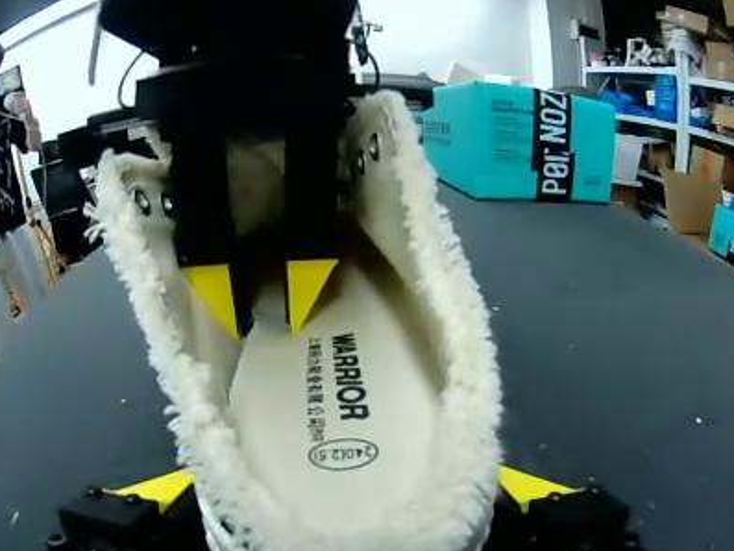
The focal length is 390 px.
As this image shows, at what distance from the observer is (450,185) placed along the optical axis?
53.5cm

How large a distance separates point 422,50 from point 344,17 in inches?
140.65

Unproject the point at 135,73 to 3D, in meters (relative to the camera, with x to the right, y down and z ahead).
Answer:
(-1.829, -1.744, 2.471)

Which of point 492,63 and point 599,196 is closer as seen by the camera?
point 599,196

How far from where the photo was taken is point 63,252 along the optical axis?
1871mm

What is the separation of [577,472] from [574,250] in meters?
0.238

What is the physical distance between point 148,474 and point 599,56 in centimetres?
432.2

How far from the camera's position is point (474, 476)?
6.2cm

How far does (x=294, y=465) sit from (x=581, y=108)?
20.62 inches

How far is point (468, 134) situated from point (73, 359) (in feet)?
1.497

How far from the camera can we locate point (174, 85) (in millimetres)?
114

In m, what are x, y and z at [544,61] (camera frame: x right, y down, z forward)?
(1.729, -2.115, 3.086)

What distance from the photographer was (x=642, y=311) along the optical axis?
0.199 m

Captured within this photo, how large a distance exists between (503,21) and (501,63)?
479 millimetres

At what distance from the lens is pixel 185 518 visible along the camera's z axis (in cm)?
7.3

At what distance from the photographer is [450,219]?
380 millimetres

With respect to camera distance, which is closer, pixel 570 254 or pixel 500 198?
pixel 570 254

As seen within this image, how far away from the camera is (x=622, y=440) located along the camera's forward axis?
4.39 inches

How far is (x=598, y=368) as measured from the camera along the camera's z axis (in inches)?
5.98

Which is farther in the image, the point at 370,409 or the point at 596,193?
the point at 596,193

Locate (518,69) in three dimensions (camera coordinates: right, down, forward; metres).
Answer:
(1.476, -2.030, 3.192)

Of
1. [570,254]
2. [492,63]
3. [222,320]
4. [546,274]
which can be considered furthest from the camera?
[492,63]

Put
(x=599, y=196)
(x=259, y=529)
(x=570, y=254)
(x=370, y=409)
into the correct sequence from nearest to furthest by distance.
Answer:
(x=259, y=529), (x=370, y=409), (x=570, y=254), (x=599, y=196)
